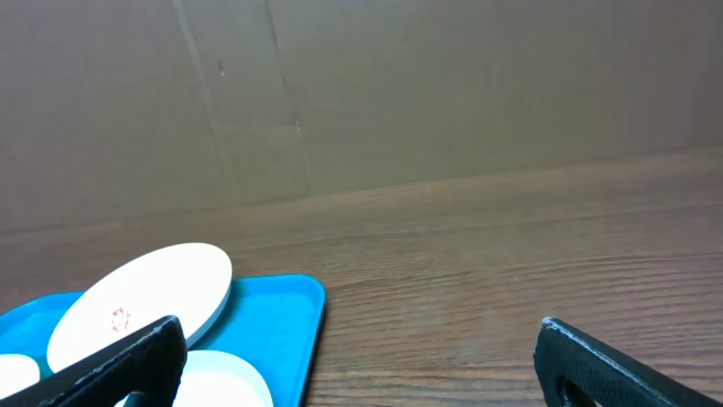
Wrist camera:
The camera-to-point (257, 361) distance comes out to 32.9 cm.
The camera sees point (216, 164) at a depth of 64.8 cm.
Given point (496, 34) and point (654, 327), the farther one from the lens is point (496, 34).
